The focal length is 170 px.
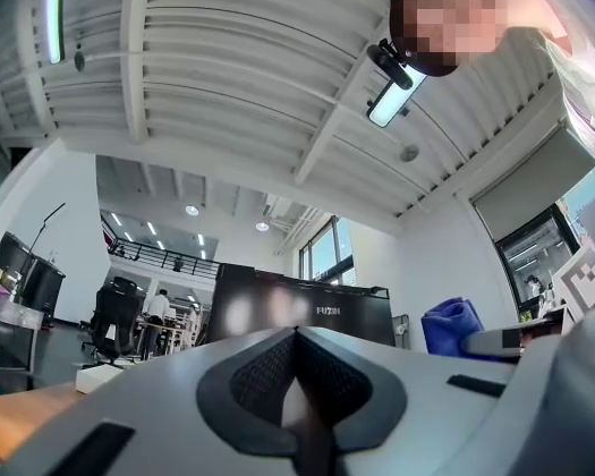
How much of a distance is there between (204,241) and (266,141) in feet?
17.291

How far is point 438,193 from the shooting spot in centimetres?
211.9

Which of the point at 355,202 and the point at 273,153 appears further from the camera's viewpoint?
the point at 355,202

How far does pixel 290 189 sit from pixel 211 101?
1.267m

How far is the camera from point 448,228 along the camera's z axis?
6.436 feet

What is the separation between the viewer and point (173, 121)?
1398 mm

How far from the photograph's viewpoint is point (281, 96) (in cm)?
132.6

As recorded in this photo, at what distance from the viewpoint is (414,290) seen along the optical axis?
2.219 meters

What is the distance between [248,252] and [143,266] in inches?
149.69

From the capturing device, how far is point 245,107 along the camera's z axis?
139.2 cm

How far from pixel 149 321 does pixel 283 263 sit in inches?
188.14

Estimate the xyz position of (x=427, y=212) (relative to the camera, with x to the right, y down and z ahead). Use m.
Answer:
(2.002, -0.404, 2.266)

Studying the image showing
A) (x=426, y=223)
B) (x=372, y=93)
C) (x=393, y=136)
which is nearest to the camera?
(x=372, y=93)

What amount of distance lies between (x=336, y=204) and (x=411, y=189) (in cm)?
123.7

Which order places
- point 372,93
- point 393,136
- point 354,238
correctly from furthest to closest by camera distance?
1. point 354,238
2. point 393,136
3. point 372,93

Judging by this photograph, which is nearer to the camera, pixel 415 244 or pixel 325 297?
pixel 325 297

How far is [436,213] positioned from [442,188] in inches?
15.14

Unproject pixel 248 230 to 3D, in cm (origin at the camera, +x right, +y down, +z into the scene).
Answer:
(-181.4, -28.1, 623.2)

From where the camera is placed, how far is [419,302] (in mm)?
2085

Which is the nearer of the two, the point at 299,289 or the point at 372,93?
the point at 299,289

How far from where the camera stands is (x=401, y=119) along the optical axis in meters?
1.423

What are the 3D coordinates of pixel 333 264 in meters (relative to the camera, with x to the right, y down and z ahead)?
(1.082, 0.792, 5.001)

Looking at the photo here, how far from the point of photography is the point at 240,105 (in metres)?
1.377
